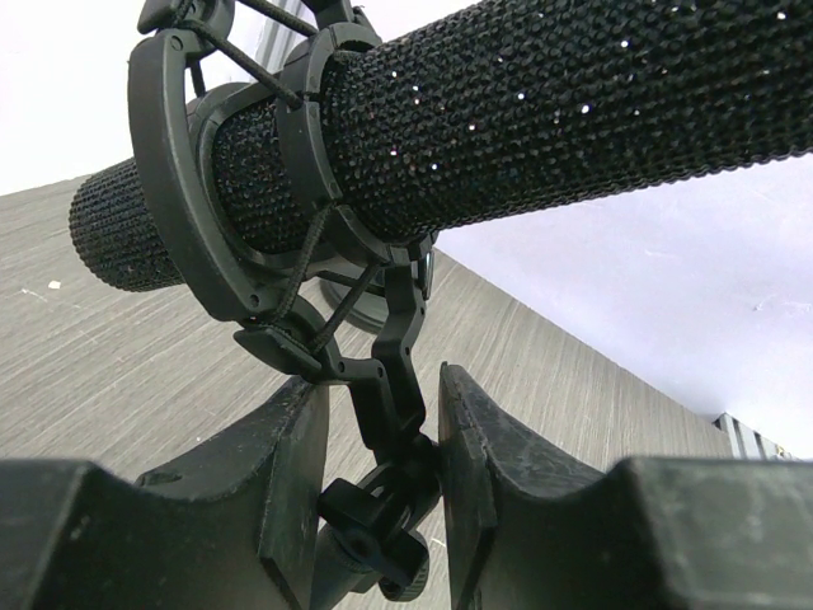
The arm's lateral step to align the jaws with the black microphone at <540, 104> is 2.8 centimetres right.
